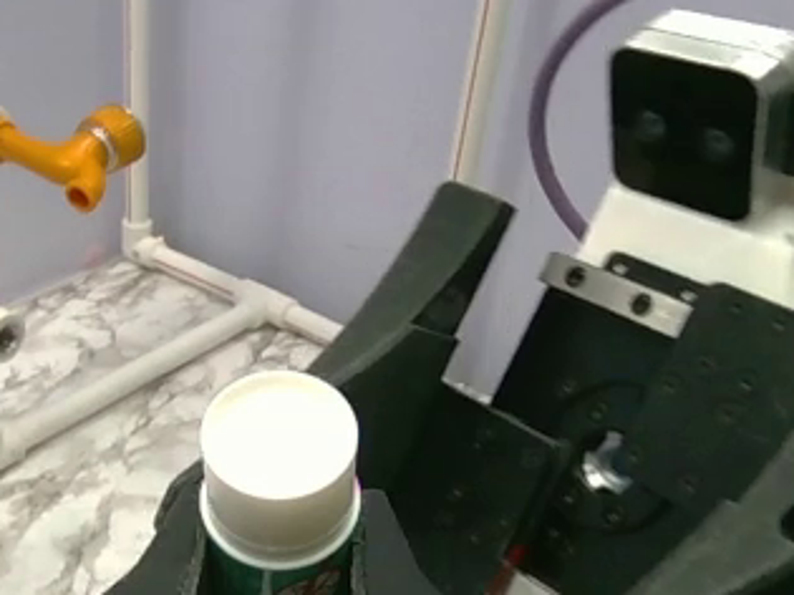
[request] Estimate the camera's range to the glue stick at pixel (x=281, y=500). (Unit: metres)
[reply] 0.105 m.
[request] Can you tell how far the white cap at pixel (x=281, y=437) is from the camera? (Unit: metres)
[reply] 0.109 m.
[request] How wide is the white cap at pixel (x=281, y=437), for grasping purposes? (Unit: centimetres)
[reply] 1.6 cm.
